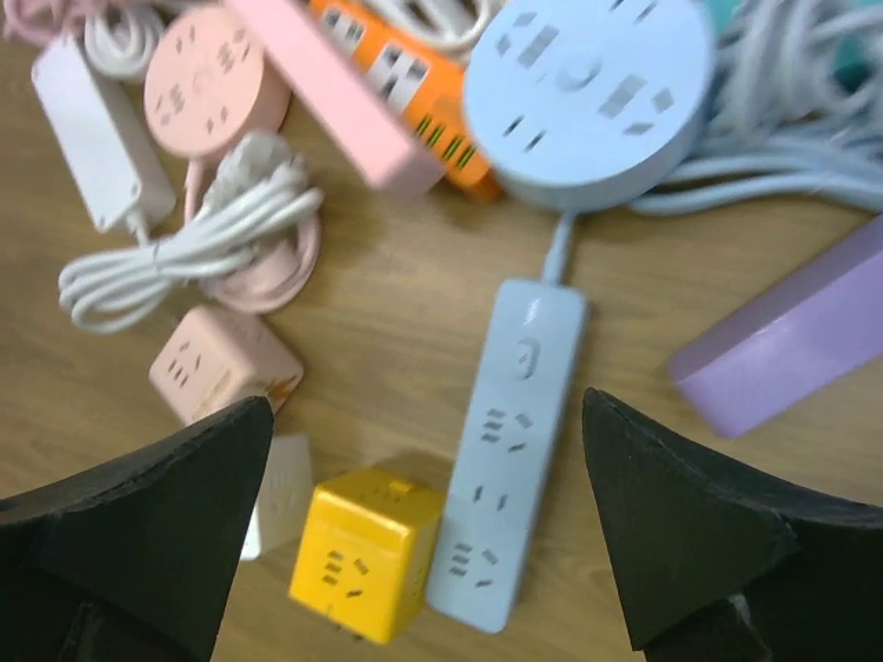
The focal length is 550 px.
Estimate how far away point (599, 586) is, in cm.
27.3
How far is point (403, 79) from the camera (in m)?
0.293
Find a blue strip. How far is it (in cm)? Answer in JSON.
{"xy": [509, 447], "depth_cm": 26.5}
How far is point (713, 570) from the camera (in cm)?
7.6
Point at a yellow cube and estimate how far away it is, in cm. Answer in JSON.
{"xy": [366, 553], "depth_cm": 25.5}
